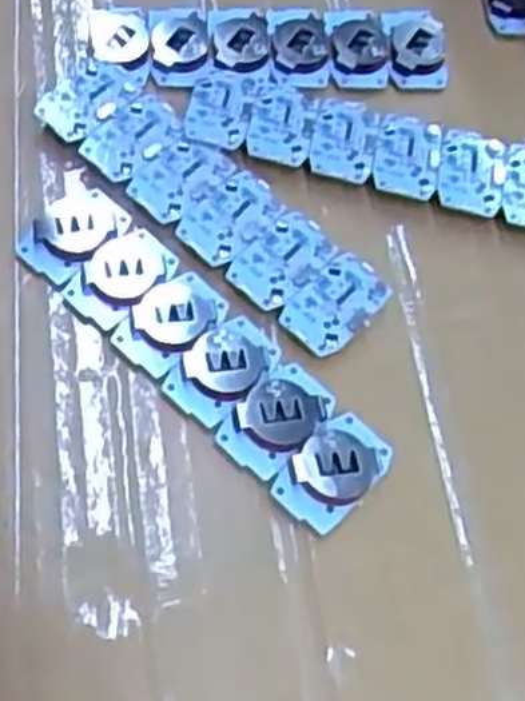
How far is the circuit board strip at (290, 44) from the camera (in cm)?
28.6
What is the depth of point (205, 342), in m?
0.236
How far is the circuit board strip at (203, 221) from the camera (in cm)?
25.9
